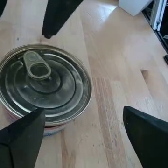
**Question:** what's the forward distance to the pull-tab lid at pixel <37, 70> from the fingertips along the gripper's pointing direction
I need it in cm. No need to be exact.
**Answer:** 4 cm

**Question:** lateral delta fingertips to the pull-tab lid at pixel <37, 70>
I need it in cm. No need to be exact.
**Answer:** 4 cm to the left

